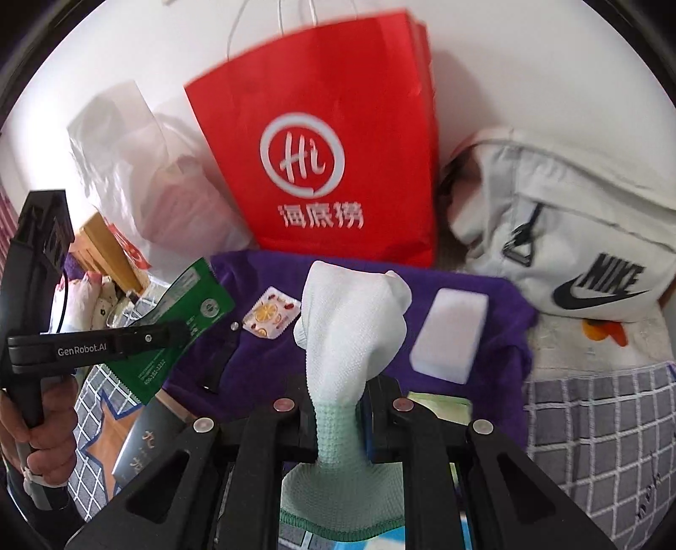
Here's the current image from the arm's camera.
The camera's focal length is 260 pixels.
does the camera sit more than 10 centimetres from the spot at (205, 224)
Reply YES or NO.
YES.
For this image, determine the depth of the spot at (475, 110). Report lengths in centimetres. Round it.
About 22 centimetres.
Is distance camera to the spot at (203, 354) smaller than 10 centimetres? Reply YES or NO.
NO.
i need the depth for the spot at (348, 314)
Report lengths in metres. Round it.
About 0.08 metres.
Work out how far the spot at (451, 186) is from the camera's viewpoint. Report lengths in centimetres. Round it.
About 26 centimetres.
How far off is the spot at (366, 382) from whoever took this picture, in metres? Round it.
About 0.09 metres.
